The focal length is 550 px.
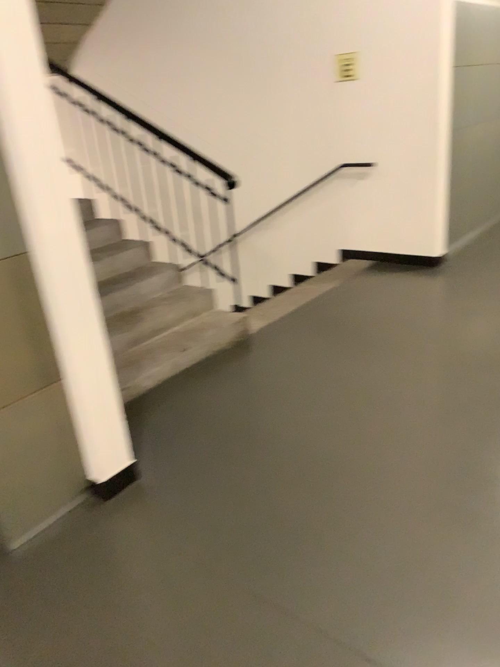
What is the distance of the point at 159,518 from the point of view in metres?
2.19

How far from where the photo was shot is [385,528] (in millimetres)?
2020

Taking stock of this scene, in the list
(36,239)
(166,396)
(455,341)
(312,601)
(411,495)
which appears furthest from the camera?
(455,341)

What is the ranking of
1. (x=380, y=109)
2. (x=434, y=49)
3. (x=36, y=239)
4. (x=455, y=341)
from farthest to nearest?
(x=380, y=109), (x=434, y=49), (x=455, y=341), (x=36, y=239)

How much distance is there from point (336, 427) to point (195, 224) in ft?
6.60

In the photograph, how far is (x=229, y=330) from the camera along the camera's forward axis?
371cm

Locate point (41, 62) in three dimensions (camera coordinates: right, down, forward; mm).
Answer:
(-662, -843, 1768)

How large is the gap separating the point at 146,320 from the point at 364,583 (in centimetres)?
221

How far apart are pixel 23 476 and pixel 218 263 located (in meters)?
2.26

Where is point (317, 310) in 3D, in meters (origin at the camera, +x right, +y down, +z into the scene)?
(0.52, -0.12, 4.17)

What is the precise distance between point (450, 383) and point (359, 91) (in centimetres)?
290

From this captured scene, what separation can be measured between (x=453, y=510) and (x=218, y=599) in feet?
3.04

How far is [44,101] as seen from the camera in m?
1.80

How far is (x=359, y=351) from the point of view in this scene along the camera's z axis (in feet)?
11.3

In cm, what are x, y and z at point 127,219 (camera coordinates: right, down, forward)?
(-94, -83, 430)

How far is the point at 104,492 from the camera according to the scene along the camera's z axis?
2330 mm

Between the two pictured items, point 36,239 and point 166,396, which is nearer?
point 36,239

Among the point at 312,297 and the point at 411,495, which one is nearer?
the point at 411,495

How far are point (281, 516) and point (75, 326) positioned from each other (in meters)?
1.07

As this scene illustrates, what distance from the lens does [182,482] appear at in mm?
2395

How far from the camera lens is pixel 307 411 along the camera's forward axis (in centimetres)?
284

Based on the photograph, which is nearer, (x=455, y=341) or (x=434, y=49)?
(x=455, y=341)

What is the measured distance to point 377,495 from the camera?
7.19 ft
